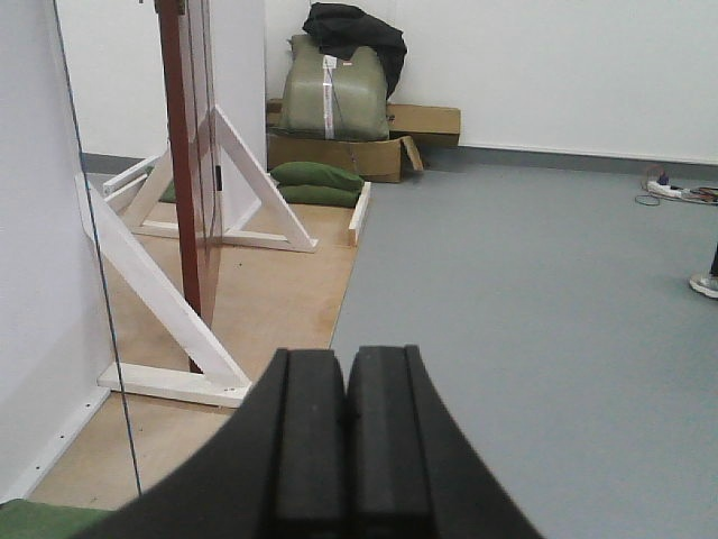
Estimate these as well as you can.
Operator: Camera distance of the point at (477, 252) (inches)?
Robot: Depth: 93.9 in.
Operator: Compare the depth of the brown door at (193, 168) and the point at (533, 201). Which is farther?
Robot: The farther one is the point at (533, 201).
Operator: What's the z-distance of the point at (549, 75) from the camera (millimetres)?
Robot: I'd estimate 3348 mm.
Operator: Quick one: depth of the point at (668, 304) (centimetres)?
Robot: Around 204.3 cm.
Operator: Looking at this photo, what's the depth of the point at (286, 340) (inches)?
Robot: 66.8 in.
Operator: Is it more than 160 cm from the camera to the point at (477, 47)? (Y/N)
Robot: Y
